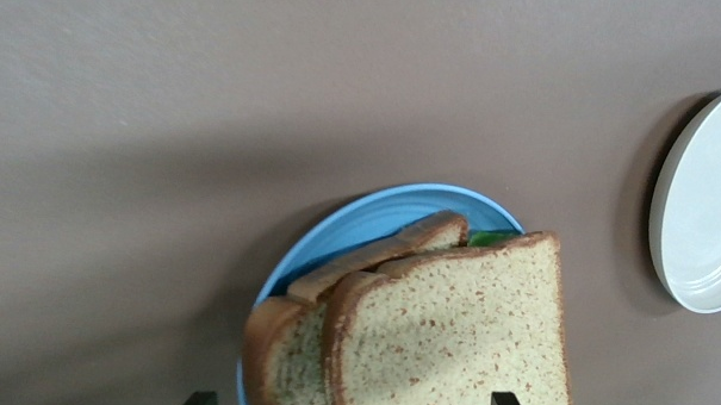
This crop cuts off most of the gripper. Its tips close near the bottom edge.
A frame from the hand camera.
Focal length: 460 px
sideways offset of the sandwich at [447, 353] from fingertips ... right: 4.1 centimetres
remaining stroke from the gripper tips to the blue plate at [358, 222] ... 9.1 centimetres
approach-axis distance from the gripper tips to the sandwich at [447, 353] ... 6.7 centimetres
